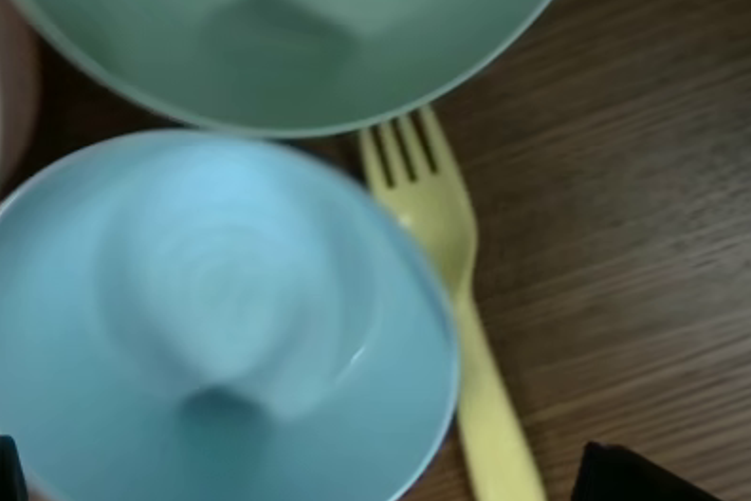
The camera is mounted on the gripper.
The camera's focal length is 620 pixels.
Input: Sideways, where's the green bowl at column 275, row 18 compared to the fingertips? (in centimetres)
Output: Left by 1.1 centimetres
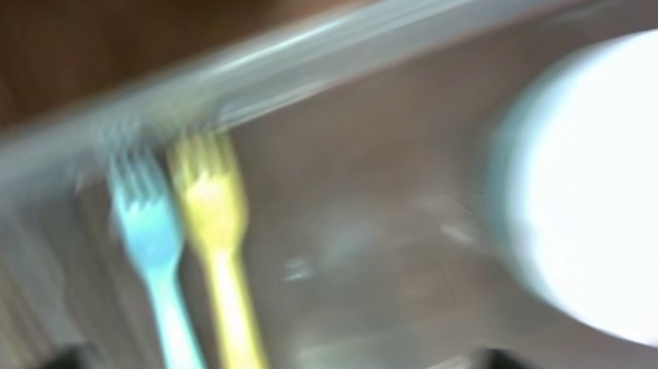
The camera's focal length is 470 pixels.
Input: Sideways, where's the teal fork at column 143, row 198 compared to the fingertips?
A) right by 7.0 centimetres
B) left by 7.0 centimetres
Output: B) left by 7.0 centimetres
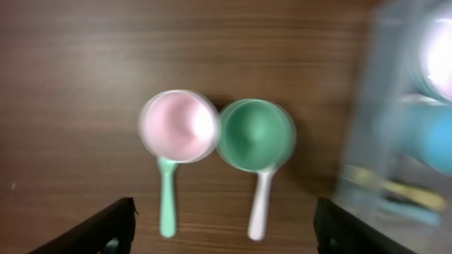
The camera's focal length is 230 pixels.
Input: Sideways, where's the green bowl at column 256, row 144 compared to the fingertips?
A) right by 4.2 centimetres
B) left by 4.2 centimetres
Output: A) right by 4.2 centimetres
